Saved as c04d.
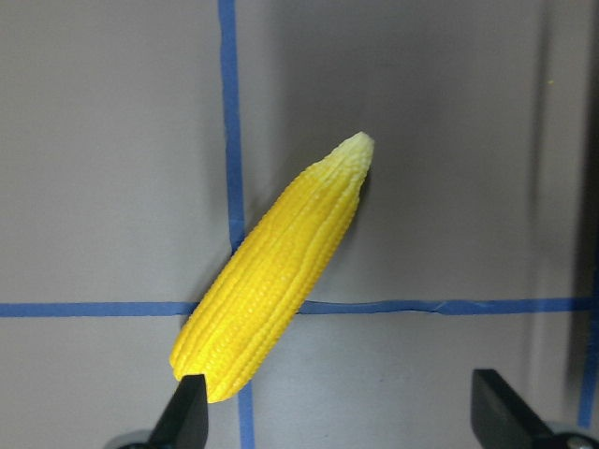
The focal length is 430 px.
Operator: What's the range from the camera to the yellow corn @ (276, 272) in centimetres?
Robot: about 24 cm
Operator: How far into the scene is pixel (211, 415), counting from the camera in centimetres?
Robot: about 31 cm
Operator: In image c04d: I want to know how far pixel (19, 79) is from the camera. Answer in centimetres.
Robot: about 26 cm
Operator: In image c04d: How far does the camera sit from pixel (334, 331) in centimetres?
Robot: about 30 cm
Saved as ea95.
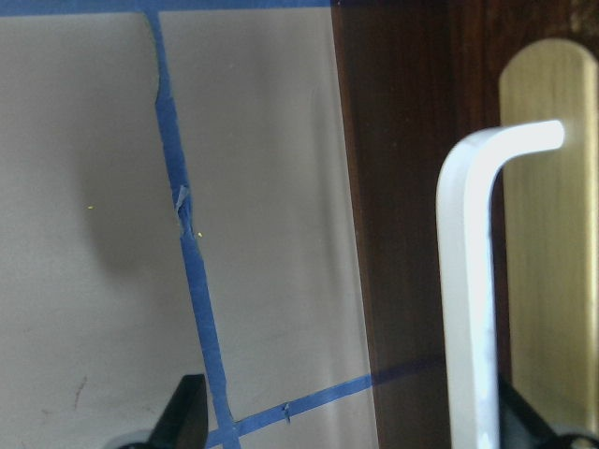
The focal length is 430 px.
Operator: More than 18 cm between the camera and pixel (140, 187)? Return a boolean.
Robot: true
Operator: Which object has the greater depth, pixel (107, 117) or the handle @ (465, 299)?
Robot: pixel (107, 117)
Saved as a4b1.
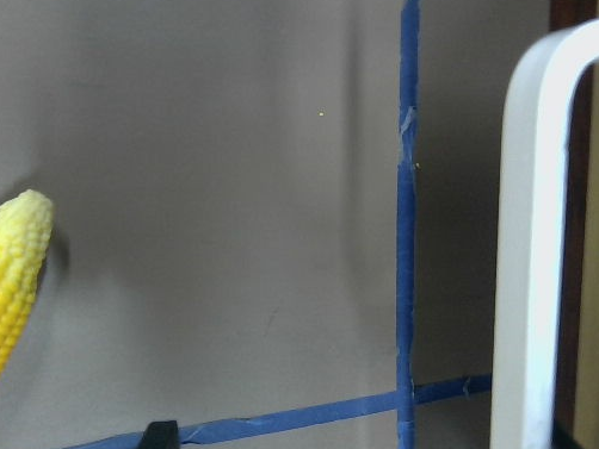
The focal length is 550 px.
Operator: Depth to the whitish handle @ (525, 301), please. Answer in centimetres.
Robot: about 13 cm
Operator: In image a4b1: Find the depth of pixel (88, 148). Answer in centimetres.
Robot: about 23 cm
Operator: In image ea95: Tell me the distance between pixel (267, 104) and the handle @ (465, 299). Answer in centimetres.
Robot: about 17 cm
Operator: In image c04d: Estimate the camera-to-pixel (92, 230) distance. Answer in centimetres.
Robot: about 28 cm
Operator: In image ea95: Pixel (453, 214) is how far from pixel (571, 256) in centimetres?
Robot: about 3 cm
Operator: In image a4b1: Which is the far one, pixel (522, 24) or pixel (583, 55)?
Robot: pixel (522, 24)
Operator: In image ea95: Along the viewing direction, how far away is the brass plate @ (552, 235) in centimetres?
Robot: about 12 cm
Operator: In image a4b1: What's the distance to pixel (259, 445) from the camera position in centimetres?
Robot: about 27 cm
